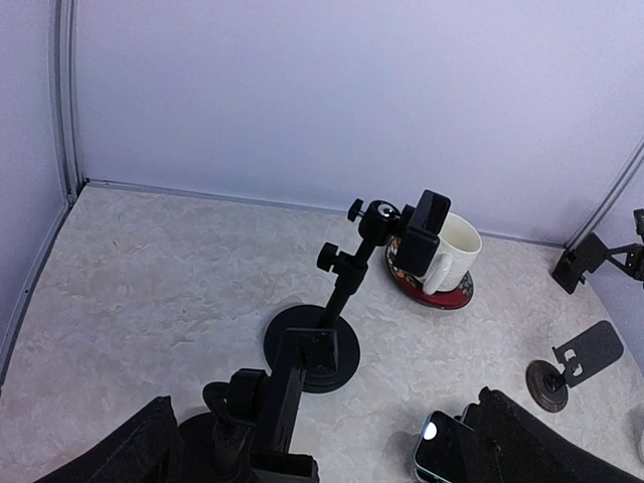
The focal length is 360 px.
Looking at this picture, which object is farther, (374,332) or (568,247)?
(568,247)

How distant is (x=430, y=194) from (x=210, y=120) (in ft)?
1.136

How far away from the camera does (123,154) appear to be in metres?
0.479

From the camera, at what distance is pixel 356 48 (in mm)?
436

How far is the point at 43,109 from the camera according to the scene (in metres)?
0.341

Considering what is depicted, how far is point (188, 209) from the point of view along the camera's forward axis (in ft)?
1.670

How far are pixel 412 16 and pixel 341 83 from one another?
0.141 m

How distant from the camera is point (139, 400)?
29.3 cm

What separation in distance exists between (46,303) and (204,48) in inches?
14.70

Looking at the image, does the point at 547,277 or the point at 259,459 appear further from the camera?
the point at 547,277

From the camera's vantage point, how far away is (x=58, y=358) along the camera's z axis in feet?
0.942

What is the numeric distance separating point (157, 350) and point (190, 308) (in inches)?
2.70

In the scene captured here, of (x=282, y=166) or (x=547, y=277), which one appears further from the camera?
(x=547, y=277)

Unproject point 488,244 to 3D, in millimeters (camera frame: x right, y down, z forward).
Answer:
(348, 5, 694)

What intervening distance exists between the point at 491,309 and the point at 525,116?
0.352 metres

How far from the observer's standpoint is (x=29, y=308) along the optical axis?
1.015 feet

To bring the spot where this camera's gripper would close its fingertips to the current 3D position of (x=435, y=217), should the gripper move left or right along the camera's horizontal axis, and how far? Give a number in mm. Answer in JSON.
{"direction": "right", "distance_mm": 81}

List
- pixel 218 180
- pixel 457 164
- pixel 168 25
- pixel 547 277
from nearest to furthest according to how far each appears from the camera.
pixel 168 25
pixel 218 180
pixel 457 164
pixel 547 277

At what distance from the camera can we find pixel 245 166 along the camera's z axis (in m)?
0.537

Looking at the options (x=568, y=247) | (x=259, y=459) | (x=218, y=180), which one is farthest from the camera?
(x=568, y=247)

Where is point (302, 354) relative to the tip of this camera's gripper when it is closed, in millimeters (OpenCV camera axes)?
(-11, 2, 65)

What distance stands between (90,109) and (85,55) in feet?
0.269

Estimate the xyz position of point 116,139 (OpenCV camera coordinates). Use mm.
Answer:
(-312, -154, 459)

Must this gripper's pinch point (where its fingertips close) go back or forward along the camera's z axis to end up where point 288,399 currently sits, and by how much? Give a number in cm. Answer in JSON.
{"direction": "forward", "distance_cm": 4.2}

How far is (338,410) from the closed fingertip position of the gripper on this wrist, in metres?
0.289

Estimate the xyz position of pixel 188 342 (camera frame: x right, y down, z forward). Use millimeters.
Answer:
(-147, 110, 359)

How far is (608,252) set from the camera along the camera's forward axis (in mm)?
598
